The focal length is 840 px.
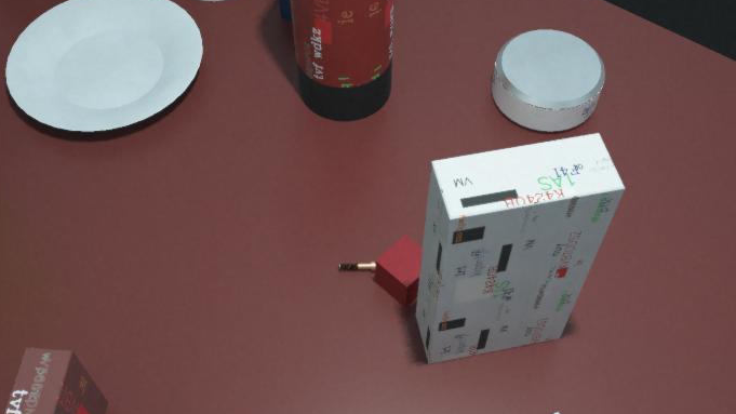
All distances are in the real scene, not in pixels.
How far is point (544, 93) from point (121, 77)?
1.125ft

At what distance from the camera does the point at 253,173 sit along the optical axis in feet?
2.107

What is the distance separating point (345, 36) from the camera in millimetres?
594

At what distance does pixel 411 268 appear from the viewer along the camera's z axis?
56.1 cm

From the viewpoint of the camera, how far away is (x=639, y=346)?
561mm

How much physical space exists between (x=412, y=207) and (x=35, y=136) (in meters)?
0.305

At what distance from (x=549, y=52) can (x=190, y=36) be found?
0.295m

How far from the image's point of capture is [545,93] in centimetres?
64.1

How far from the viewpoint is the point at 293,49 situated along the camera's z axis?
2.351 ft

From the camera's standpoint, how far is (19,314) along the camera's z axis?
22.61 inches

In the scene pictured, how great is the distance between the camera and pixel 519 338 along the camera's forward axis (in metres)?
0.550

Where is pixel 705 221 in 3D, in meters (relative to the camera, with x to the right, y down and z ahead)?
(0.247, 0.010, 0.618)

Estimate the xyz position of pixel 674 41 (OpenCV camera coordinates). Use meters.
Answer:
(0.262, -0.141, 0.721)

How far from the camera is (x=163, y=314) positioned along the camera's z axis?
574 mm

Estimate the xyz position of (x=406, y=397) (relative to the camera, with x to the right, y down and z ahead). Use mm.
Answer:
(25, 123, 541)
